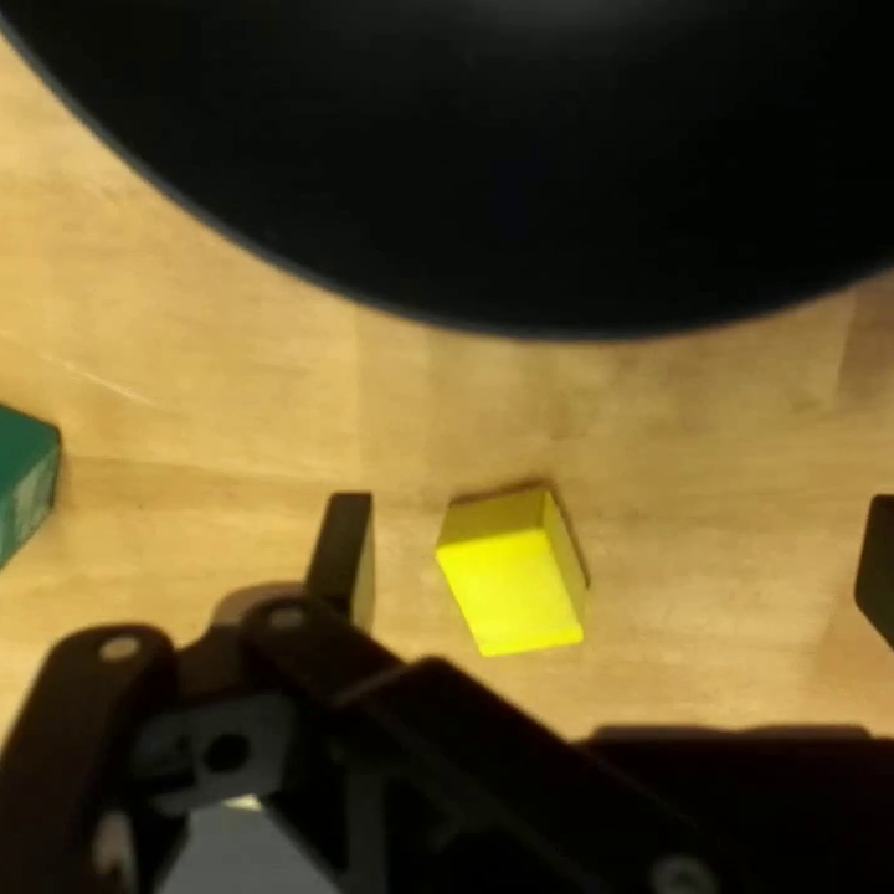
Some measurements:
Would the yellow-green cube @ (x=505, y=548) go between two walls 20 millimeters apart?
no
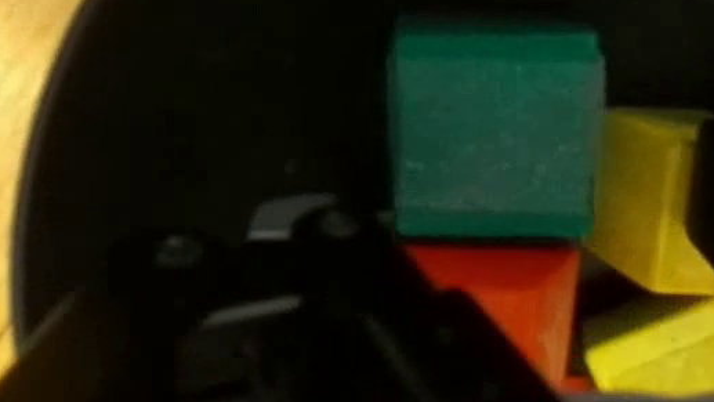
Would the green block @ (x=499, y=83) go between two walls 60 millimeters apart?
yes
